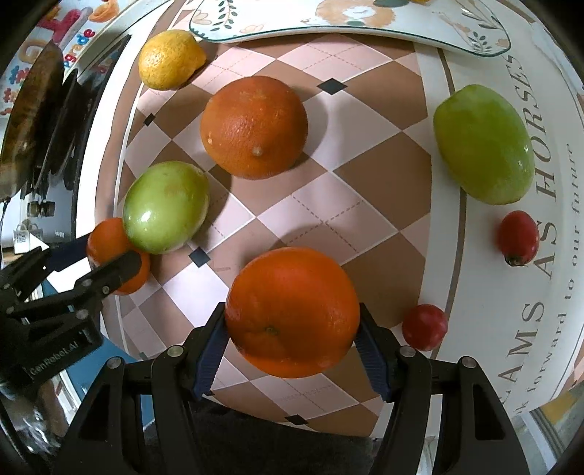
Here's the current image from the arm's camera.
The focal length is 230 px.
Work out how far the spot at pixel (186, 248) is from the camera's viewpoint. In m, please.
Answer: 0.153 m
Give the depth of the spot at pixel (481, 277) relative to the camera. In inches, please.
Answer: 4.0 in
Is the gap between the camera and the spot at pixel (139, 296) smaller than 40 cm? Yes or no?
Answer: yes
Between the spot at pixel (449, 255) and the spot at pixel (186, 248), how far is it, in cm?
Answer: 17.4 cm
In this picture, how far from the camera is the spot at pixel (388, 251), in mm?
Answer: 117 mm
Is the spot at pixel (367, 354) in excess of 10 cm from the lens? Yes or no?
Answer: no
